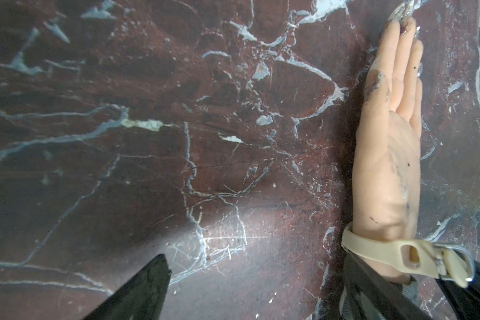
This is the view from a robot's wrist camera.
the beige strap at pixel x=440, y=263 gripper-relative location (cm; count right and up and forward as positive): [+12.4, -2.4, +1.4]
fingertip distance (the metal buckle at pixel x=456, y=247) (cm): 13.7
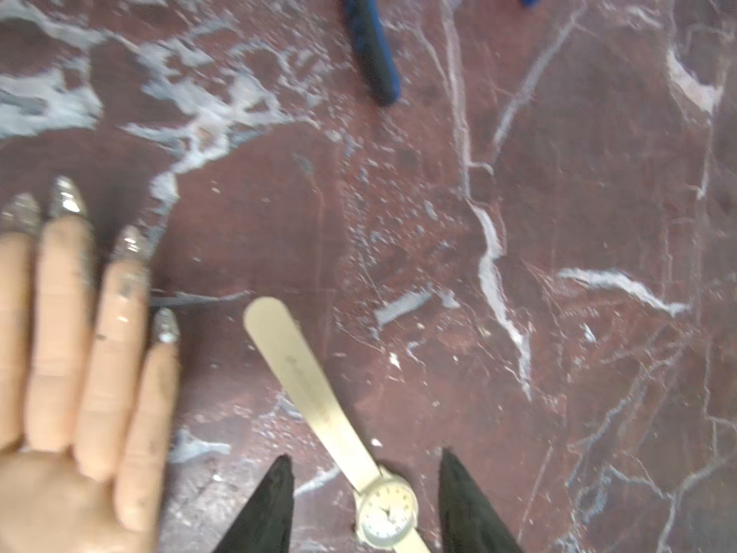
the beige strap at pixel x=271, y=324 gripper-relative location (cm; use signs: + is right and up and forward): [-4.5, +0.5, +6.4]
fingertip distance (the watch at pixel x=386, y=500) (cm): 8.7
